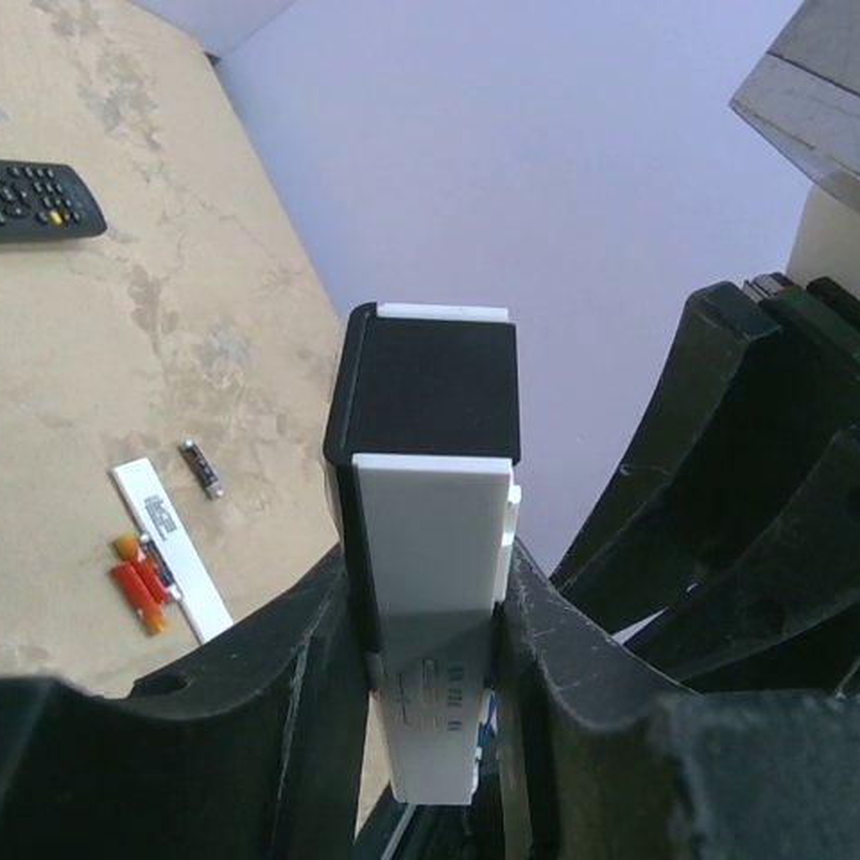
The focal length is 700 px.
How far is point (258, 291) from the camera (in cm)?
63.7
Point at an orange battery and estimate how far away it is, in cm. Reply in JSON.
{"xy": [126, 574], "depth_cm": 37.1}
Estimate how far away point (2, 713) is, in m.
0.033
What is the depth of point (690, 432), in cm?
16.0
